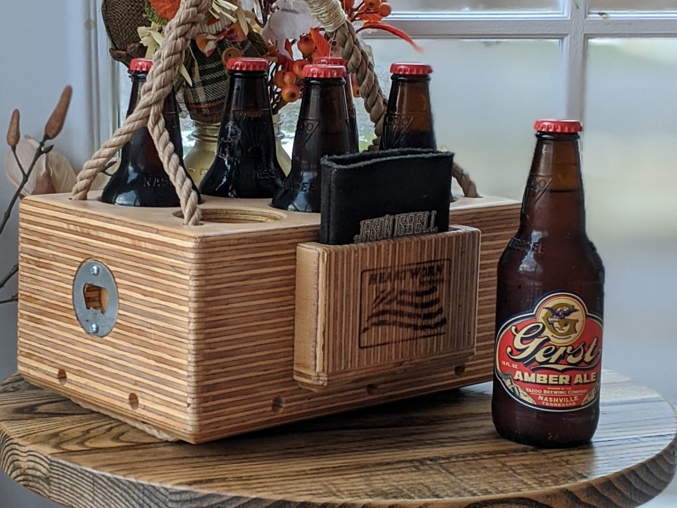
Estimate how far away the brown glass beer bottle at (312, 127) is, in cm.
96.4
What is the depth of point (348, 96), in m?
1.069
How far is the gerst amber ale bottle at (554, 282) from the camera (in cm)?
86.2
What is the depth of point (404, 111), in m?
1.023
